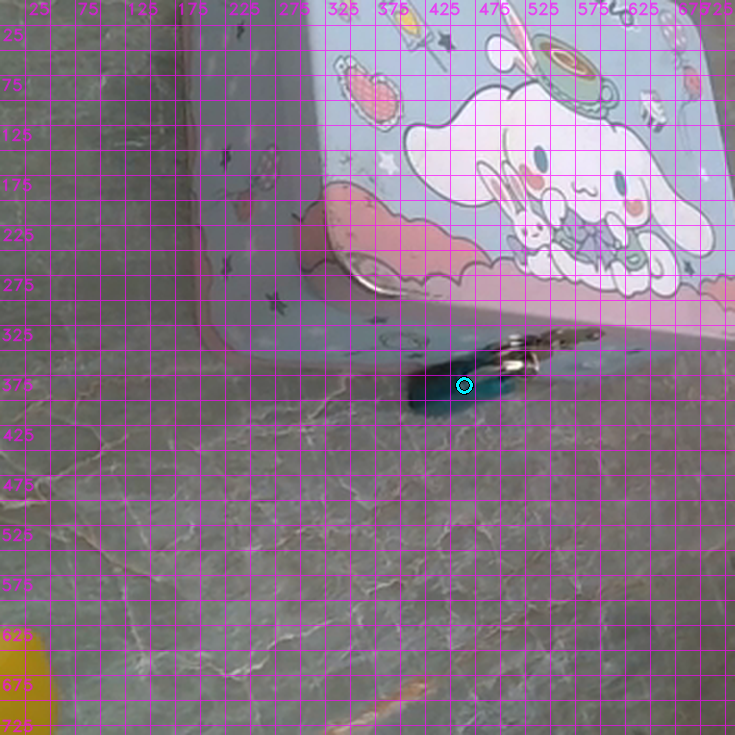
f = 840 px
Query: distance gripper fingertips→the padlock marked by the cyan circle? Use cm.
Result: 16.9
